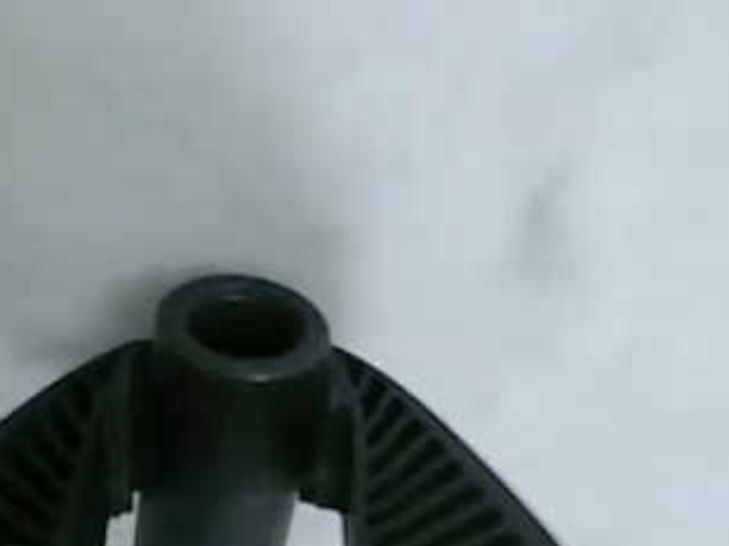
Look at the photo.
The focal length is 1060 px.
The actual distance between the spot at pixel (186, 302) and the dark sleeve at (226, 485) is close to 2.1 cm.
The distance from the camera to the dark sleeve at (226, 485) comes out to 11.8 cm.
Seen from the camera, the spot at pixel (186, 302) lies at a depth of 11.6 cm.
